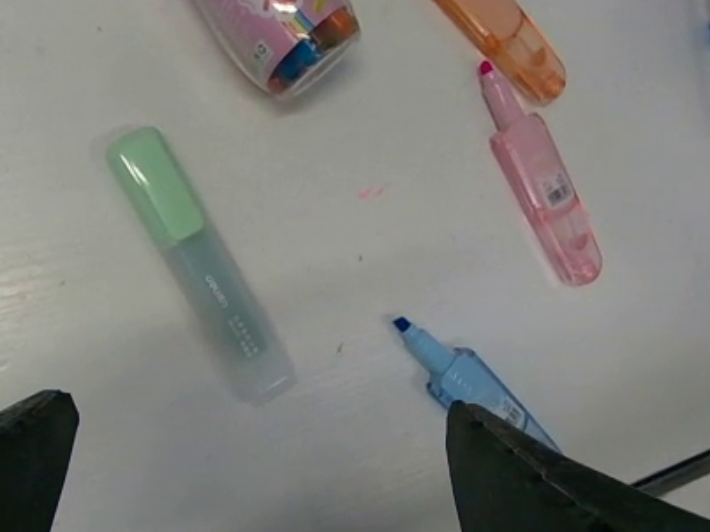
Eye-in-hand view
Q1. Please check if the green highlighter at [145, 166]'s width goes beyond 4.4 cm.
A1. nope

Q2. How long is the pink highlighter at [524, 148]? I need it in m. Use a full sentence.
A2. The longest visible dimension of the pink highlighter at [524, 148] is 0.115 m.

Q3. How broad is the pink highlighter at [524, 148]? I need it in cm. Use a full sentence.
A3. The width across the pink highlighter at [524, 148] works out to 2.5 cm.

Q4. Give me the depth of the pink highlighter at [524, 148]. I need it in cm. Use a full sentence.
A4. The estimated depth of the pink highlighter at [524, 148] from the camera is 31.6 cm.

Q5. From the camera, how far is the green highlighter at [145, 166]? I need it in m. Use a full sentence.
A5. In this image, the depth of the green highlighter at [145, 166] is roughly 0.263 m.

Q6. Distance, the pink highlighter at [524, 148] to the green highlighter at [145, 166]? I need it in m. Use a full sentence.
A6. The distance separating the pink highlighter at [524, 148] and the green highlighter at [145, 166] is roughly 0.172 m.

